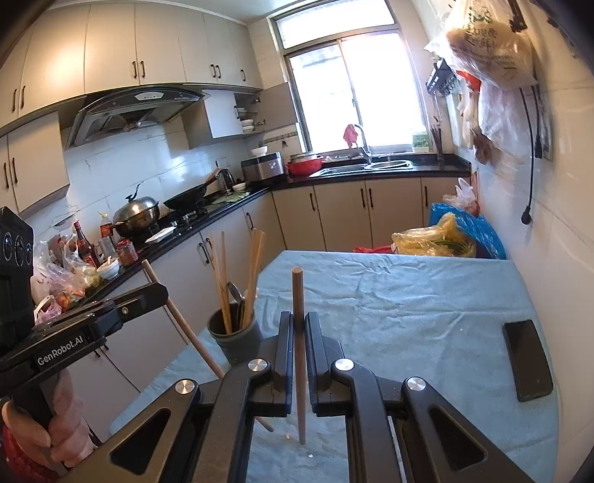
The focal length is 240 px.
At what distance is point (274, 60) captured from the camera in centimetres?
173.1

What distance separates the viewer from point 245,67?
5.428 ft

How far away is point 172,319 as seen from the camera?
1.004 meters

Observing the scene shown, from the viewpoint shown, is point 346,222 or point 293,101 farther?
point 293,101

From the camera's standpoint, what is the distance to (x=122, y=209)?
996mm

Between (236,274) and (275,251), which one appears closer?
(236,274)

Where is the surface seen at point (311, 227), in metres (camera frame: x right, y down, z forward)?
(0.107, -0.110, 1.773)

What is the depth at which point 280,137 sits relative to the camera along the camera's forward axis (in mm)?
2096

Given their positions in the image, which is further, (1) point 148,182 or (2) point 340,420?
(1) point 148,182

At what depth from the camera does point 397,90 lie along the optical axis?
154.6cm

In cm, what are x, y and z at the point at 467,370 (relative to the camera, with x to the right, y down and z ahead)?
(26.1, 18.9, 24.3)

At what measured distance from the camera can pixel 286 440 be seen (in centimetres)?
22.5

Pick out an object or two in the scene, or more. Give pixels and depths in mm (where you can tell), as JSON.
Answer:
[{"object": "cup", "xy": [237, 339], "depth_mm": 312}, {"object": "table", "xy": [433, 299], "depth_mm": 405}, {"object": "black phone", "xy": [527, 360]}]

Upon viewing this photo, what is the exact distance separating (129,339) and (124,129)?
3.929ft

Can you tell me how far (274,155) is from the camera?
1.674 meters

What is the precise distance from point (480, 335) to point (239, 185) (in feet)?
6.047

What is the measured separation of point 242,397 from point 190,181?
6.317 ft

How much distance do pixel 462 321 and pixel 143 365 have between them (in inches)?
48.00
